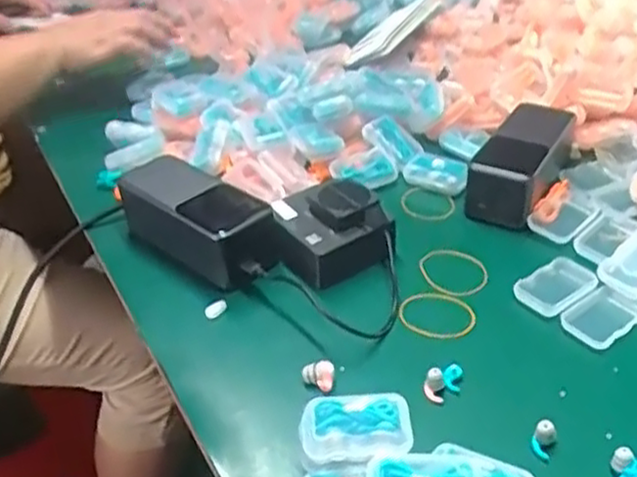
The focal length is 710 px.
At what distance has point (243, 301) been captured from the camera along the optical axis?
1.611 feet

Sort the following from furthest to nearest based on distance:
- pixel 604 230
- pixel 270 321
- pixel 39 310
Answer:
pixel 39 310 > pixel 604 230 > pixel 270 321

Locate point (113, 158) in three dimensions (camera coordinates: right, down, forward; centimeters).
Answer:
(-17.8, -7.0, 62.7)

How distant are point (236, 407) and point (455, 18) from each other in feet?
1.92

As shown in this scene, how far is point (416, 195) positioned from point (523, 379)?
0.692 ft

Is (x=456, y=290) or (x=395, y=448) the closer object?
(x=395, y=448)

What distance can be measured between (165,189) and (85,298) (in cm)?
31.3

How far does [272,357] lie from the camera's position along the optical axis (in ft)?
1.45

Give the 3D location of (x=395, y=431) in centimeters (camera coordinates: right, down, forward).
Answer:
(3.9, 9.8, 35.7)

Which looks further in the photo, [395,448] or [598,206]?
[598,206]

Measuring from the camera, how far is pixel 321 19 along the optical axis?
0.84m

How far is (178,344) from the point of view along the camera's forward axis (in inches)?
18.47

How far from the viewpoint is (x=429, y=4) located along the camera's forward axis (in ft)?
2.73

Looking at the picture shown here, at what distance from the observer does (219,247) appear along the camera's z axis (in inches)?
19.18

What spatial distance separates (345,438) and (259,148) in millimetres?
271

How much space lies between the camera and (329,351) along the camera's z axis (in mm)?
445

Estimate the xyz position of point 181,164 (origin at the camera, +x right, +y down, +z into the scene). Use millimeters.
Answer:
(-109, -59, 569)

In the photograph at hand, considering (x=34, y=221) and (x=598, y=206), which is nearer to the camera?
(x=598, y=206)

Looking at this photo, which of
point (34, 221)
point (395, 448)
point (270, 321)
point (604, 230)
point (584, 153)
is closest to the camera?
point (395, 448)

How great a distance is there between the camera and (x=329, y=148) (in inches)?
23.53

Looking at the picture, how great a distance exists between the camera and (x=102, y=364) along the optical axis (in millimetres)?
851

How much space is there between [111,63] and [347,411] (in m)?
0.53

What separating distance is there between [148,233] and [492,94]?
13.65 inches
